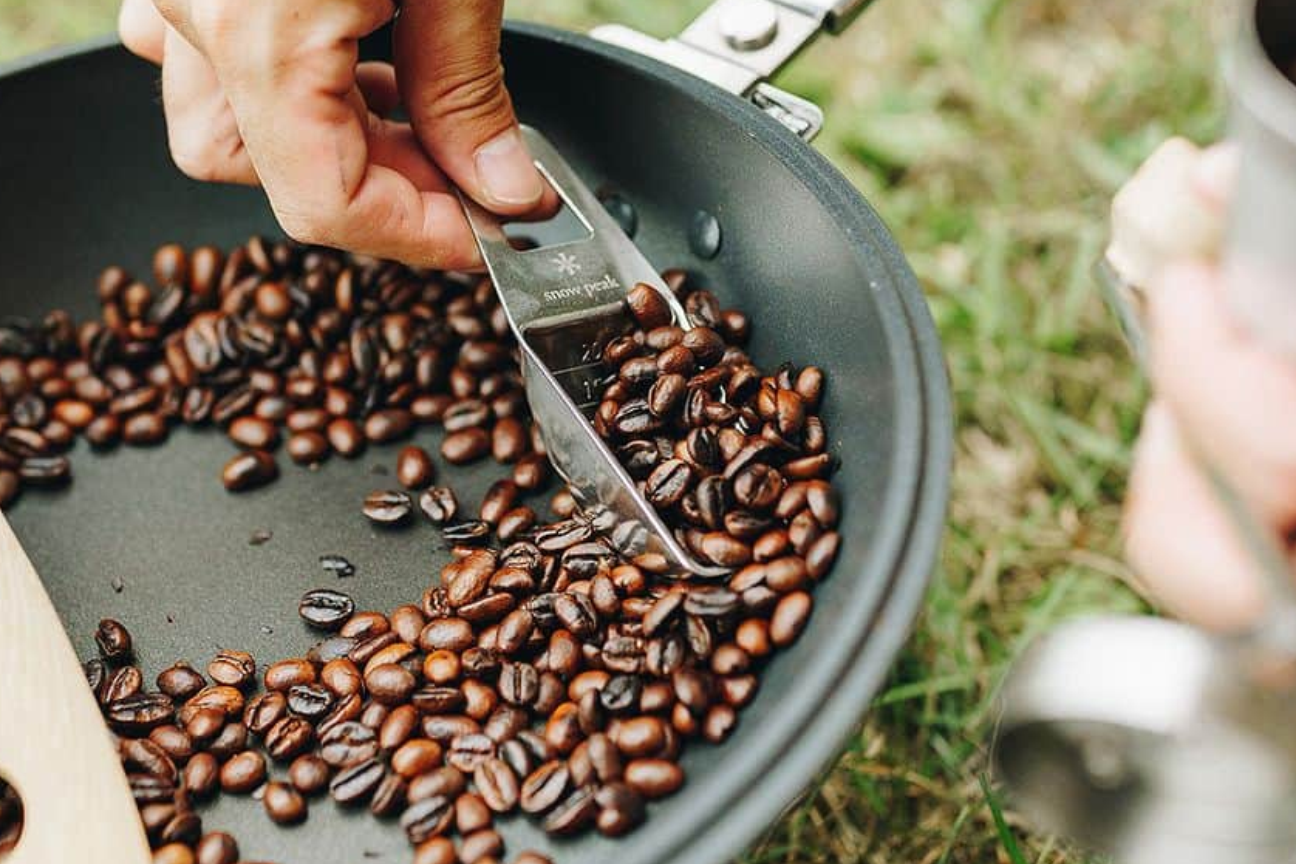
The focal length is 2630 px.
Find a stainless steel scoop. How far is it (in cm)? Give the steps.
Pixel: (572, 342)
Edge pixels: (526, 125), (630, 554)
Span in the image = sqrt((630 - 526)^2 + (554 - 125)^2) = 441 px
Actual span: about 9.1 cm
Distance = focal length * actual span / span in the image = 2630 * 9.1 / 441 = 54.3 cm
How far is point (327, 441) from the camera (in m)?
0.579
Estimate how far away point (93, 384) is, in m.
0.586
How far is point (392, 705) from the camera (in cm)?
51.9
